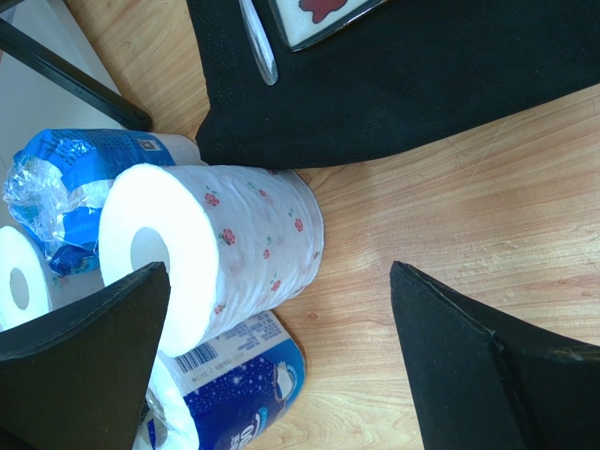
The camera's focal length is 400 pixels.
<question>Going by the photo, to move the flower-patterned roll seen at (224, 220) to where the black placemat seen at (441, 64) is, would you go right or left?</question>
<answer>Right</answer>
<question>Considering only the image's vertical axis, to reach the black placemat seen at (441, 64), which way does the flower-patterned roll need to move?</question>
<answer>Up</answer>
